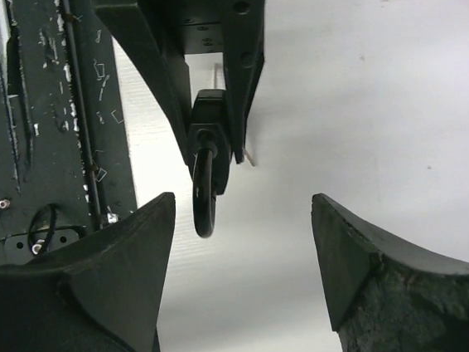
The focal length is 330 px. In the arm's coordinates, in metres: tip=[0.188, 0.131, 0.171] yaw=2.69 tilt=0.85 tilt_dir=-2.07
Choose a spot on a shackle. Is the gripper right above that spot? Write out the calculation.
Shackle: at (205, 200)
Going straight down, the gripper lands at: (236, 176)
Gap right in the picture ≈ -0.018 m
Gap up in the picture ≈ 0.000 m
Picture right, in the arm's axes = (cos(yaw), sin(yaw)) = (cos(2.69), sin(2.69)) = (-0.900, 0.436)
Picture up, in the arm's axes = (-sin(yaw), cos(yaw)) = (-0.436, -0.900)
Move = gap right * picture right + gap up * picture up = -0.018 * (-0.900, 0.436) + 0.000 * (-0.436, -0.900) = (0.016, -0.008) m
New position = tip + move = (0.188, 0.131) + (0.016, -0.008) = (0.204, 0.123) m
Length of the move = sqrt(0.016^2 + (-0.008)^2) = 0.018 m
Lined up (within 0.02 m)? 0.018 < 0.02, so yes
